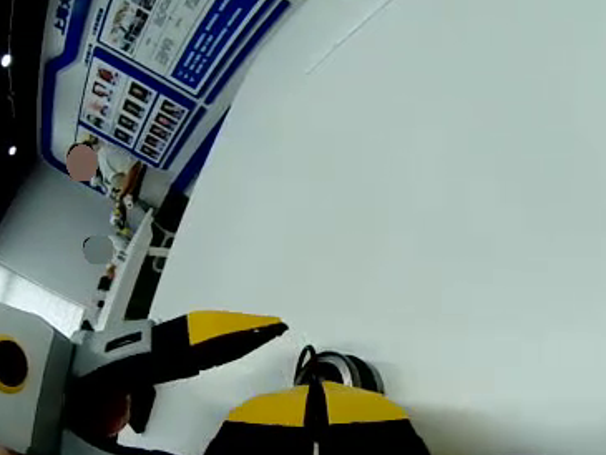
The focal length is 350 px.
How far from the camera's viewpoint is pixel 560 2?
0.130 m

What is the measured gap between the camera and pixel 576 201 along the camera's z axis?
9.9 cm

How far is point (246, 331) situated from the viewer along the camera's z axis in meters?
0.159

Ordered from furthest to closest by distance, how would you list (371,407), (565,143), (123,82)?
1. (123,82)
2. (565,143)
3. (371,407)

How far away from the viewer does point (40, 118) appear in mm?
3129

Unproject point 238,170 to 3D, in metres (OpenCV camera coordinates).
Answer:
(-0.097, -0.086, 0.518)

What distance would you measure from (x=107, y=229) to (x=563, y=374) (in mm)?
4676

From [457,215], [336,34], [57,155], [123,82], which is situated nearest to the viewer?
[457,215]

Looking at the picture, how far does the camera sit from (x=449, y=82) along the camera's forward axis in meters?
0.193

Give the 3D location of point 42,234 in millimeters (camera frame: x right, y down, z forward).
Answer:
(-3314, 115, 3585)

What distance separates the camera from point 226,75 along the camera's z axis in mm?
2523

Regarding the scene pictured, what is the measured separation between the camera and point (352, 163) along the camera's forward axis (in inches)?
9.65

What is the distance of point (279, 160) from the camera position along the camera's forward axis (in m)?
0.381

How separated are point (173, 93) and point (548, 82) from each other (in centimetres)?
306.9

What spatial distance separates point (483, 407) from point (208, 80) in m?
2.892

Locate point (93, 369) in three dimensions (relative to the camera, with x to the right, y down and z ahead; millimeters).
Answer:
(-111, 75, 152)

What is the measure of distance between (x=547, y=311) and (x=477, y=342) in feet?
0.094

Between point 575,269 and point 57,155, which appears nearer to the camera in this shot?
point 575,269

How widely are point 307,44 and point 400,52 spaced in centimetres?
36.2

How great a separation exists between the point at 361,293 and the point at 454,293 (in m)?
0.056

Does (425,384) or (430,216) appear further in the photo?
(430,216)

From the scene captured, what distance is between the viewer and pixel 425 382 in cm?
12.1

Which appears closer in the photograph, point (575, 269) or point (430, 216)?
point (575, 269)
